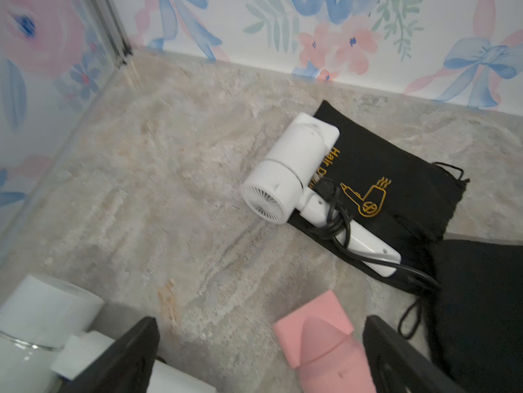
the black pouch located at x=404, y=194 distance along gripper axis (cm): 21.9
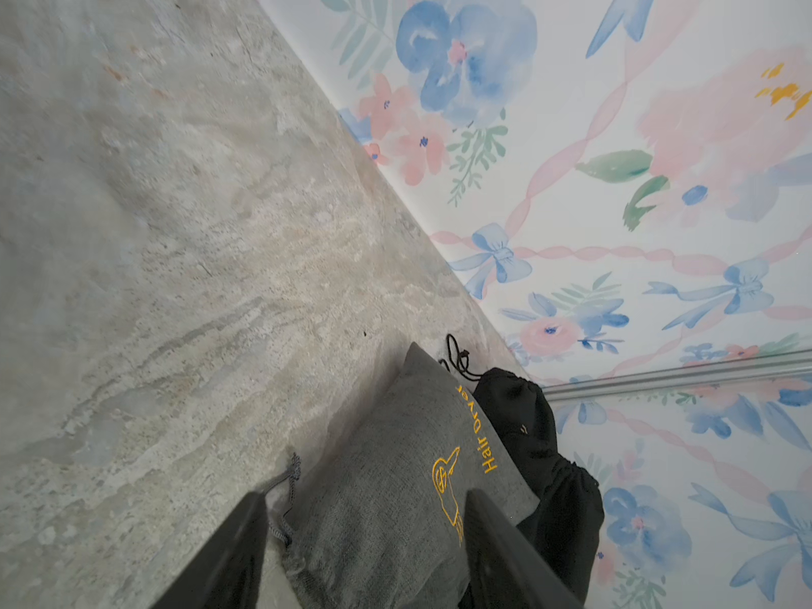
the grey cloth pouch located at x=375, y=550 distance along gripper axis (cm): 6.5
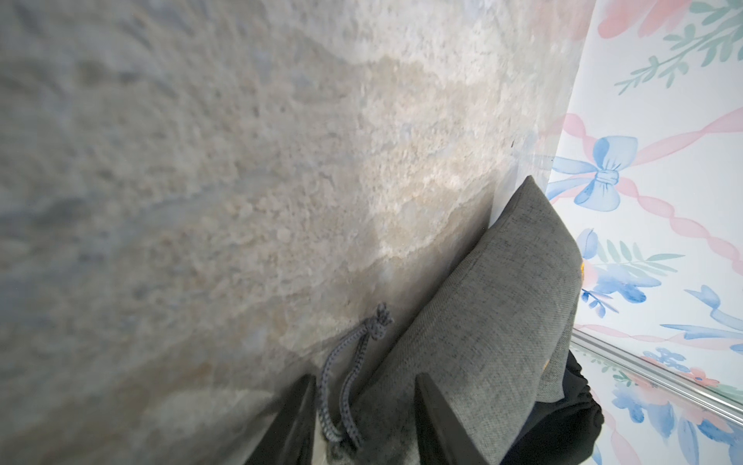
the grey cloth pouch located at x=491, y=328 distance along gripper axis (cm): 3.4
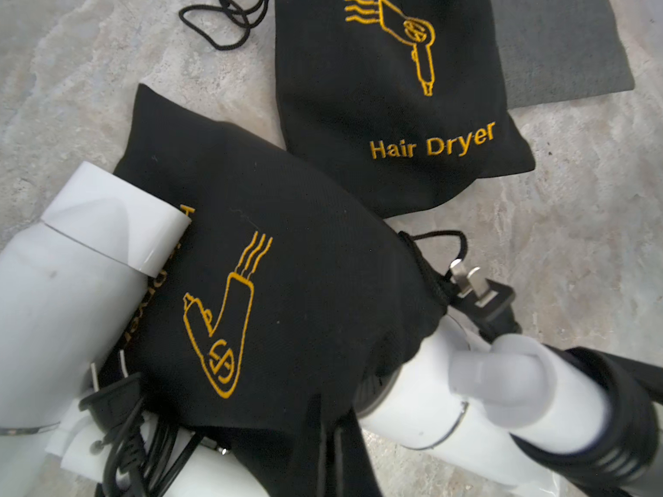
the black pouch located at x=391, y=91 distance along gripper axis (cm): 14.4
